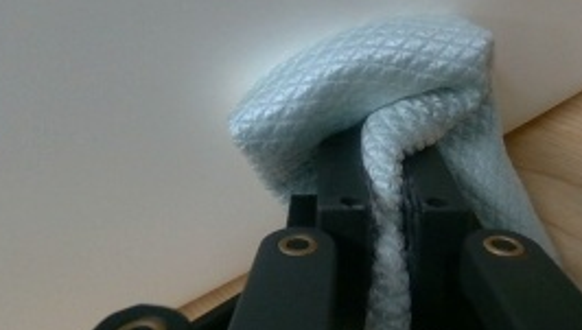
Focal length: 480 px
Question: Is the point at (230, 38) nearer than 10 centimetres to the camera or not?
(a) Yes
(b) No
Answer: a

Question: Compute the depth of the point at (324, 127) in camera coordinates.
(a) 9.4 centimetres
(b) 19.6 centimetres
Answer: a

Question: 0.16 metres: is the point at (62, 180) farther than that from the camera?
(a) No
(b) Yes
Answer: a

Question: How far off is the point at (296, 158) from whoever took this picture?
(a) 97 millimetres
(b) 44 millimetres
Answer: a

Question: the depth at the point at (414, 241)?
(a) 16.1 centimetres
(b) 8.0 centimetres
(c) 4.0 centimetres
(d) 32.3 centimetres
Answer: b

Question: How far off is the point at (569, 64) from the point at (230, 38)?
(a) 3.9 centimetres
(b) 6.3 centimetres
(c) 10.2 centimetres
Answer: c

